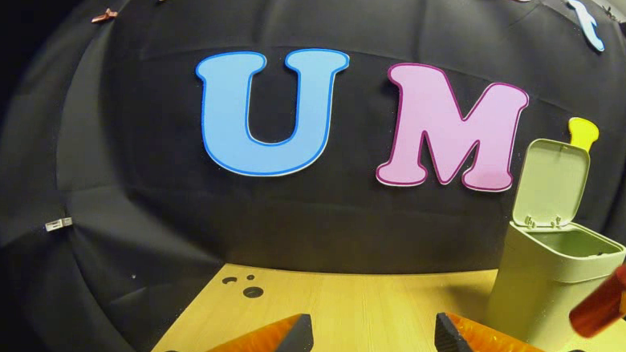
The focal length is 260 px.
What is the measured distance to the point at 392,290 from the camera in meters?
0.545

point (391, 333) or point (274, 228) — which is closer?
point (391, 333)

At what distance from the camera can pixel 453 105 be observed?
468 millimetres

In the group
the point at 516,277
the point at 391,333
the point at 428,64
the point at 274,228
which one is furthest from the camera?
the point at 274,228

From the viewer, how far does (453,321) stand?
0.328 ft

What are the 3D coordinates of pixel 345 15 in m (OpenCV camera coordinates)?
(0.043, -0.397, 0.454)

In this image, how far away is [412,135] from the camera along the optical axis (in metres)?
0.497

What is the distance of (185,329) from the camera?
0.405 metres

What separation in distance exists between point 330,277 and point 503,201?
0.499m

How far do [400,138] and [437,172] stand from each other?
120 mm

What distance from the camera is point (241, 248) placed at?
62.4 centimetres

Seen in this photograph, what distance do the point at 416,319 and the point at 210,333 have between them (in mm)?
442

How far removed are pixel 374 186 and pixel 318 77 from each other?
0.935 ft

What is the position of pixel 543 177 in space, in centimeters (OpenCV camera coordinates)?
(44.3, -1.2, 35.2)

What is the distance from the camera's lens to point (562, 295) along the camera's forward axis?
0.192 metres

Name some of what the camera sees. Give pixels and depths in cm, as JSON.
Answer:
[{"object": "bin", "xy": [550, 285], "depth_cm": 21.2}, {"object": "wooden table", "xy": [367, 317], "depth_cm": 44.9}]

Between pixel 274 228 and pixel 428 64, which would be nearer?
pixel 428 64

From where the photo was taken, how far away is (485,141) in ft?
1.548
